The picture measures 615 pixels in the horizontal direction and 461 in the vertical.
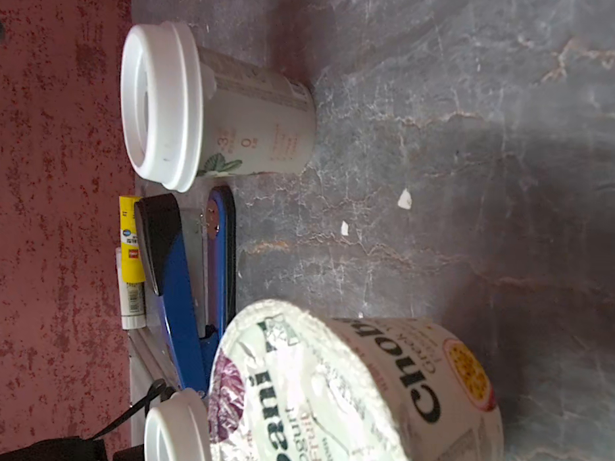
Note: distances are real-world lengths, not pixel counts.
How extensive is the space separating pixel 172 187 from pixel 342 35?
10.8cm

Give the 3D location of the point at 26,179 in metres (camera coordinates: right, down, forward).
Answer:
(-0.329, -0.051, 0.648)

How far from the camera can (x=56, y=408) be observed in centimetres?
71.1

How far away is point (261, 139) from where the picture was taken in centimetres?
24.1

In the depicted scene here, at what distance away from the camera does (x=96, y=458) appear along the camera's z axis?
16.09 inches

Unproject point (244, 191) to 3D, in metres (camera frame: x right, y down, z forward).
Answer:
(-0.041, -0.025, 0.344)

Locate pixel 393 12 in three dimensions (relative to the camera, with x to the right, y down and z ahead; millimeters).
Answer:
(39, -87, 199)

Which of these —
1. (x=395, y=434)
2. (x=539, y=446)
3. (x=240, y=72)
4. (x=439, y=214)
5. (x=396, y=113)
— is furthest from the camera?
(x=240, y=72)

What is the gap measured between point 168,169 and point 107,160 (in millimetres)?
500

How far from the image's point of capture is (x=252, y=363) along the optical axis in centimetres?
14.6

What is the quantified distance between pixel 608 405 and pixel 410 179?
113 mm

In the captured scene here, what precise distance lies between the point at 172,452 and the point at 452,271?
0.510 feet

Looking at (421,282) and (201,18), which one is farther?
(201,18)

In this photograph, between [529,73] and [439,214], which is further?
[439,214]

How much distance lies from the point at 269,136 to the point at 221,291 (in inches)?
6.29

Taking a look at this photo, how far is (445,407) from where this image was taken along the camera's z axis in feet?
0.335

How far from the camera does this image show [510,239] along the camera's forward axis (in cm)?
14.5

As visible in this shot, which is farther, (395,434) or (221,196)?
(221,196)

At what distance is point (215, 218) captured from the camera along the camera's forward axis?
1.210ft

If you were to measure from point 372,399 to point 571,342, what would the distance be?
77 mm

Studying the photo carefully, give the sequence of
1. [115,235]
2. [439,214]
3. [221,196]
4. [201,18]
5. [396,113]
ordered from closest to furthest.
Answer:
[439,214]
[396,113]
[221,196]
[201,18]
[115,235]

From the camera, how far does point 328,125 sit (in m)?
0.245

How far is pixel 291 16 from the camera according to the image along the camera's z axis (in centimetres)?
27.7
